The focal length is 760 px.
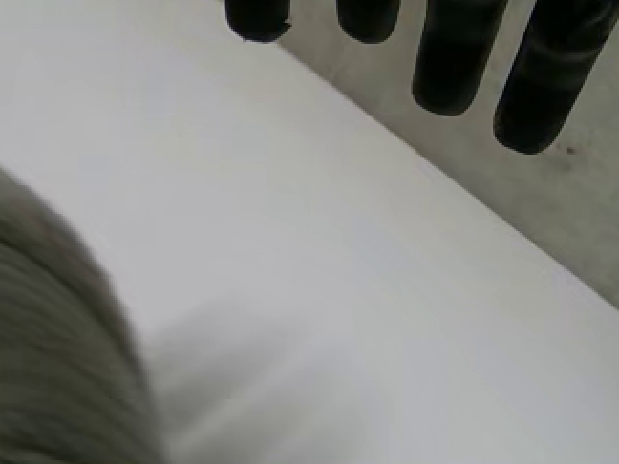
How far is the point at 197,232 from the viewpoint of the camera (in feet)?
1.265

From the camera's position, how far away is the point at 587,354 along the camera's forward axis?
53.7 centimetres

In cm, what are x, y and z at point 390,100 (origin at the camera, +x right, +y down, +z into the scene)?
(7.1, -11.8, 70.7)

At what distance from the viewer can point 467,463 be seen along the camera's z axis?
1.152 ft

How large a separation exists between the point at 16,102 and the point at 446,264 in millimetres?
296

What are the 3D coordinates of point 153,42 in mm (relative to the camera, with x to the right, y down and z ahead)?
(-116, -139, 562)

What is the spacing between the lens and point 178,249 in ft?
1.192

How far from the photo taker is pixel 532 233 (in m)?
0.673

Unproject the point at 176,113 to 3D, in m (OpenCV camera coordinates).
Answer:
(-0.086, -0.075, 0.484)

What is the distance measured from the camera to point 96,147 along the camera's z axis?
1.290ft

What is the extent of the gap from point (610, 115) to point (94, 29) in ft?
1.319

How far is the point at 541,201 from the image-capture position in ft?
2.189

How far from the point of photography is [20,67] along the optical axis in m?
0.420

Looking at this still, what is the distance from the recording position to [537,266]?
629 mm

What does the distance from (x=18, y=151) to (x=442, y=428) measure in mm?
243
